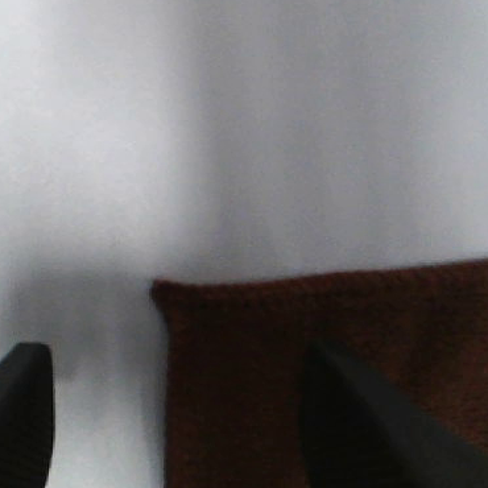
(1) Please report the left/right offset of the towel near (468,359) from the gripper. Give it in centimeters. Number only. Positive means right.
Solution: 6.0
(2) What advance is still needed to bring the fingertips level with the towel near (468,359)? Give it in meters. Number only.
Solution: 0.012
